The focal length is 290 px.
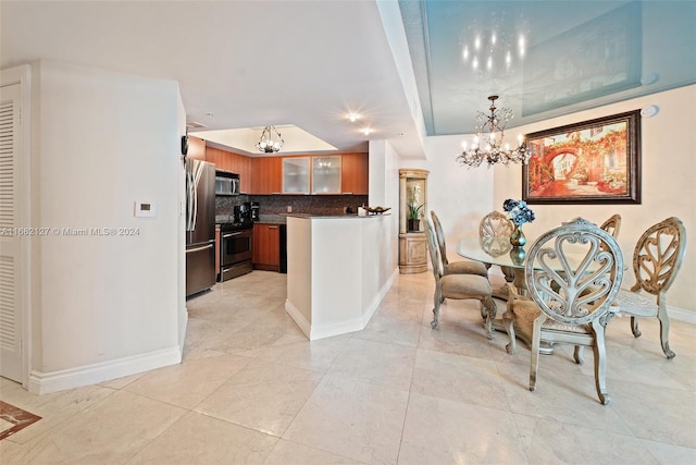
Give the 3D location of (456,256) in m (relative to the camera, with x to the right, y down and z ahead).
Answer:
(2.06, 0.45, 5.47)

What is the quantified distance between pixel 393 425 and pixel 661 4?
10.9ft

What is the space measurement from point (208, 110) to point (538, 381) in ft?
11.8

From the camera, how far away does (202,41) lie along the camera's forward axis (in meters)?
1.62

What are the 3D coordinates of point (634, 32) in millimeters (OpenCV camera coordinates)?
(2292, -1601, 2303)

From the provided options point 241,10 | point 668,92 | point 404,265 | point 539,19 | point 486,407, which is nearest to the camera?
point 241,10

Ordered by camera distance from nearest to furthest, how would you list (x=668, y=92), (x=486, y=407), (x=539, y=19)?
(x=486, y=407) → (x=539, y=19) → (x=668, y=92)

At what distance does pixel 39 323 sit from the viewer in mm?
1886

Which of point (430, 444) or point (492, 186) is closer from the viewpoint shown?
point (430, 444)

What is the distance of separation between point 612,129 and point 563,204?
109 cm

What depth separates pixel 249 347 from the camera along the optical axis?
247cm

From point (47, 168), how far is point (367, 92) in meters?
2.27

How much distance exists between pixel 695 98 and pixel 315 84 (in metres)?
4.00

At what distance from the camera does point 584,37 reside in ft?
7.65

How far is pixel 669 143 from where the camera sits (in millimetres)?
3252

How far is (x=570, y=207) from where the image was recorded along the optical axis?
13.8 ft

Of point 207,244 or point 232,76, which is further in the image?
point 207,244

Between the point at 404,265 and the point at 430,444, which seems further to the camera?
the point at 404,265

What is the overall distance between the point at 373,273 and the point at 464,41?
2368 millimetres

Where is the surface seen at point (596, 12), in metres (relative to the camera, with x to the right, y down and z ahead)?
(1.75, -1.55, 2.03)

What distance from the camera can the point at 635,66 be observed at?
2.82m

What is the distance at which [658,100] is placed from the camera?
3.30m

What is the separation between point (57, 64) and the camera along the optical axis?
183 cm
